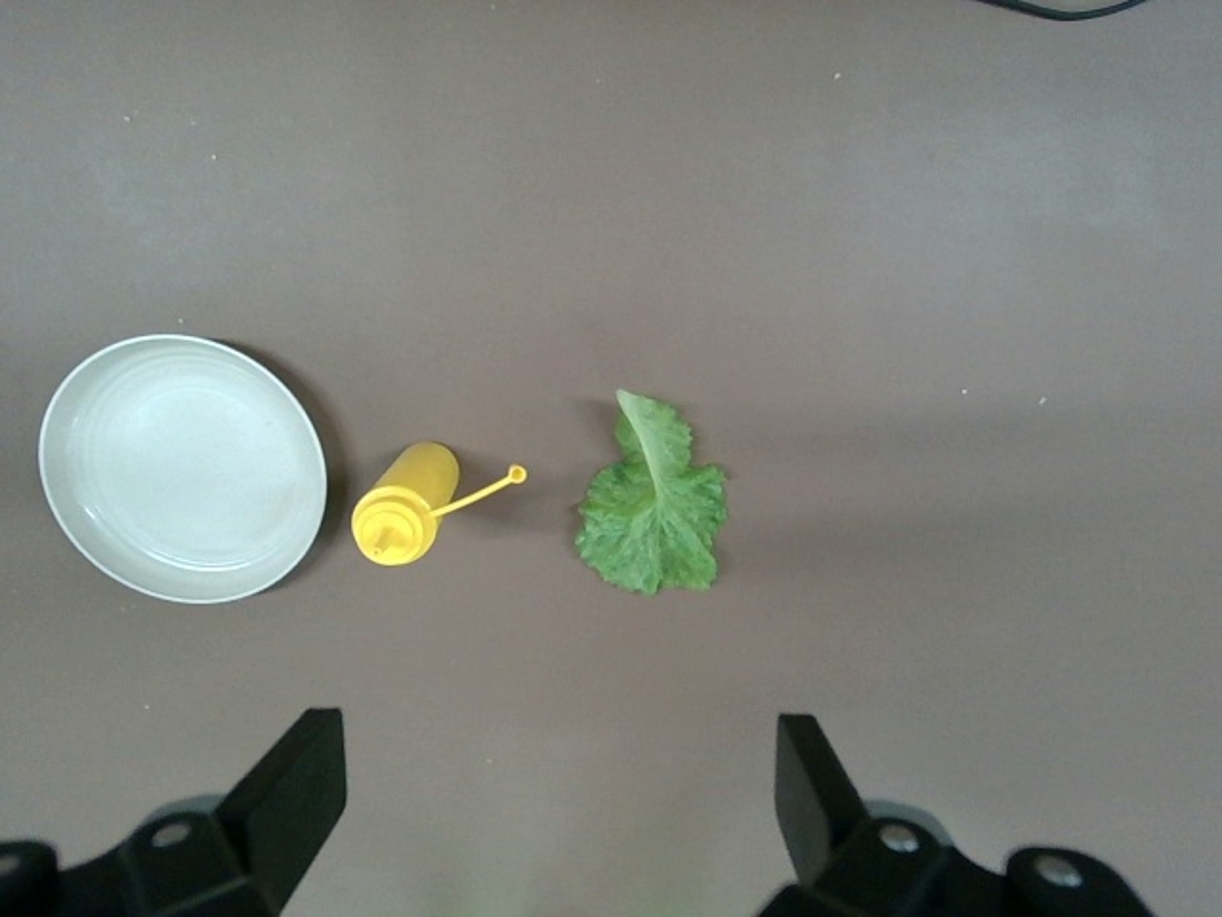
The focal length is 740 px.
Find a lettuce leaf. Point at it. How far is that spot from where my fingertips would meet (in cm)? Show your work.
Where the fingertips would meet: pixel (567, 730), depth ≈ 16.4 cm
Lettuce leaf: pixel (652, 507), depth ≈ 55.1 cm
Forward = object depth - fingertip depth = 55.1 - 16.4 = 38.7 cm
Right of the fingertips ≈ 3.8 cm
Down from the fingertips ≈ -2.6 cm
Distance = √(forward² + right² + down²) = √(38.7² + 3.8² + (-2.6)²) = 39.0 cm
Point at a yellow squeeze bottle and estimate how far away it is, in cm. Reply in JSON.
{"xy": [396, 516], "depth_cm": 41.0}
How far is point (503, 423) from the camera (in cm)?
55.2
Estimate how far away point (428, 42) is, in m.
0.490
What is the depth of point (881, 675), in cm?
62.0
